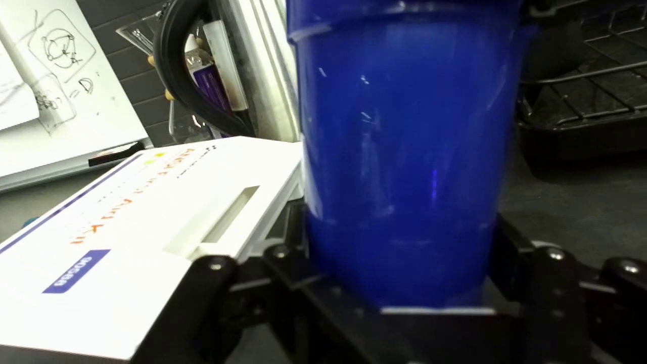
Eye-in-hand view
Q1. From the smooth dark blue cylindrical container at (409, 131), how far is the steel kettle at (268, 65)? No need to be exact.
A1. 37 cm

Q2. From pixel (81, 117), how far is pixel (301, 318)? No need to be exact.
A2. 101 cm

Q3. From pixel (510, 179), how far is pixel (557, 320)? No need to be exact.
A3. 23 cm

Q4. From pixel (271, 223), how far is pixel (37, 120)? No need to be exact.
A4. 95 cm

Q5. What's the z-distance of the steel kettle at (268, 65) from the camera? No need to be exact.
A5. 44 cm

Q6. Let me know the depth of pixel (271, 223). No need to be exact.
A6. 28 cm

